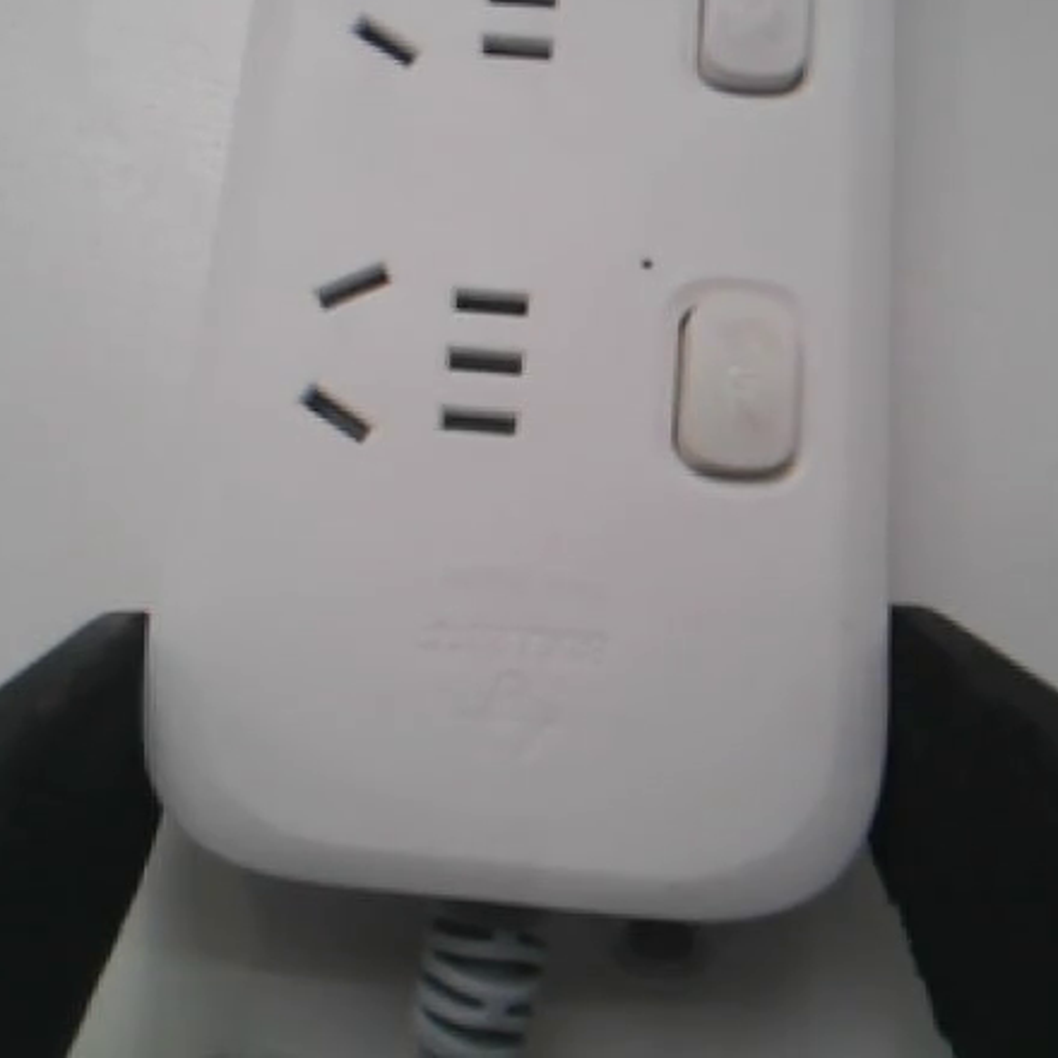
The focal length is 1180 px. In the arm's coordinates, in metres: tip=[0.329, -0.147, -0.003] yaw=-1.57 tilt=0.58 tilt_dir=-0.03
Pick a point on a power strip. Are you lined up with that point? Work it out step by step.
Power strip: at (522, 611)
Where the gripper would land: (521, 743)
Error right in the image ≈ 0.000 m
Error up in the image ≈ 0.012 m
Image right, in the arm's axes = (cos(yaw), sin(yaw)) = (cos(-1.57), sin(-1.57)) = (0.001, -1.000)
Image up, in the arm's axes = (-sin(yaw), cos(yaw)) = (1.000, 0.001)
Move = error right · image right + error up · image up = 0.000 · (0.001, -1.000) + 0.012 · (1.000, 0.001) = (0.012, 0.000) m
New position = tip + move = (0.329, -0.147) + (0.012, 0.000) = (0.341, -0.147) m
Length of the move = √(0.012² + 0.000²) = 0.012 m
Lined up (within 0.02 m)? 0.012 < 0.02, so yes
